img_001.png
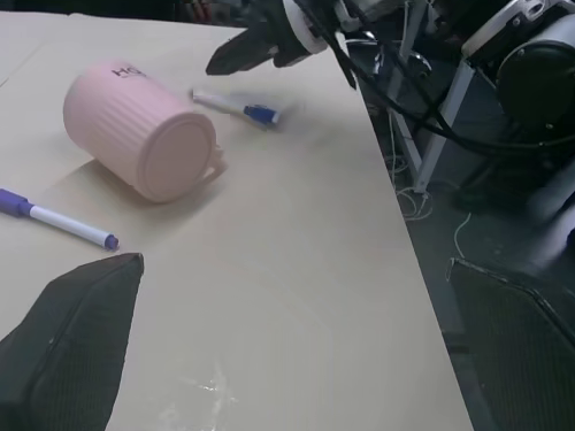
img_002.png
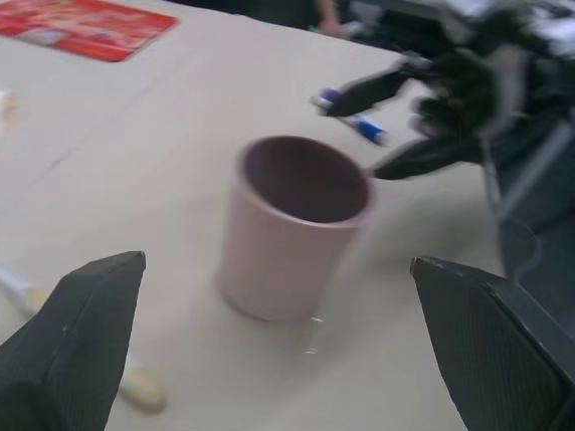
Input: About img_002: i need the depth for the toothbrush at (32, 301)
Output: 233 millimetres from the camera.
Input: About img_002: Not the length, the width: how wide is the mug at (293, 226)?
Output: It's about 67 millimetres across.
